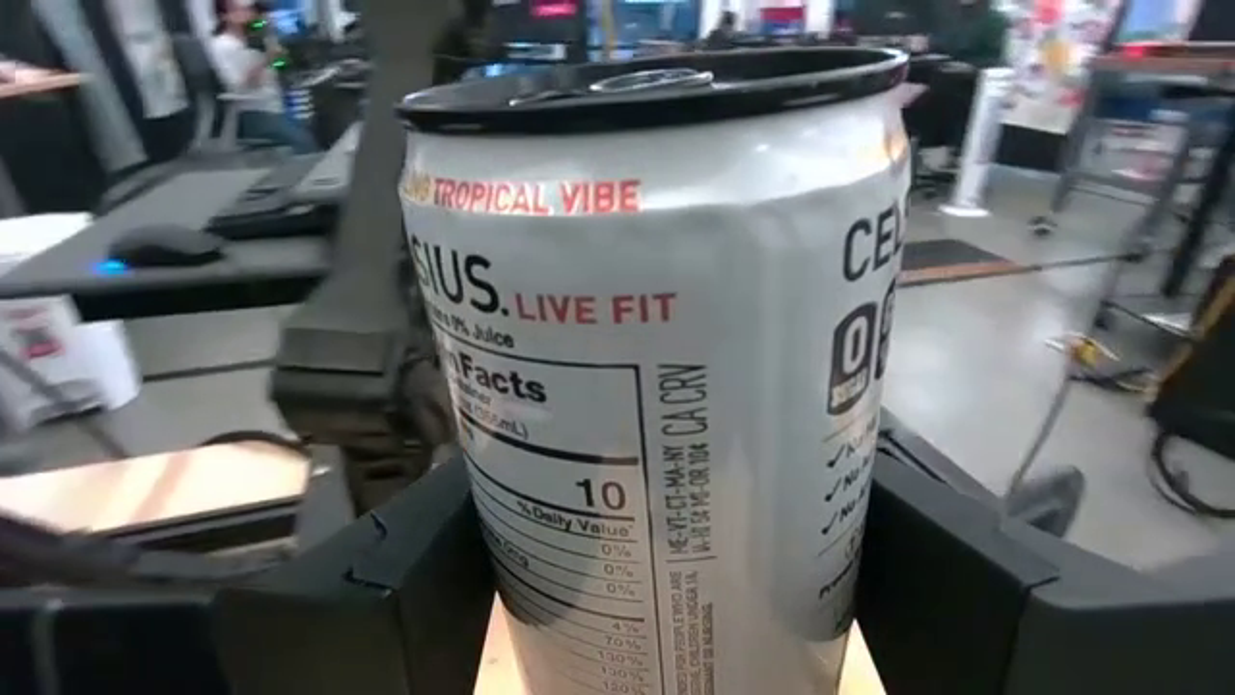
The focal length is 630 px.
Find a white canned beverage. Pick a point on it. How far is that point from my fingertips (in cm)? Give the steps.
Where the fingertips would meet: pixel (672, 458), depth ≈ 10.9 cm
White canned beverage: pixel (653, 201), depth ≈ 4.8 cm
Ahead = object depth − fingertip depth = 4.8 − 10.9 = -6.1 cm
Right of the fingertips ≈ -0.7 cm
Down from the fingertips ≈ -3.0 cm
Distance = √(ahead² + right² + down²) = √((-6.1)² + (-0.7)² + (-3.0)²) = 6.8 cm
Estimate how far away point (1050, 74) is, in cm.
447.3
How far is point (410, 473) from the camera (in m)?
0.377
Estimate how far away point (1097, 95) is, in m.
3.686
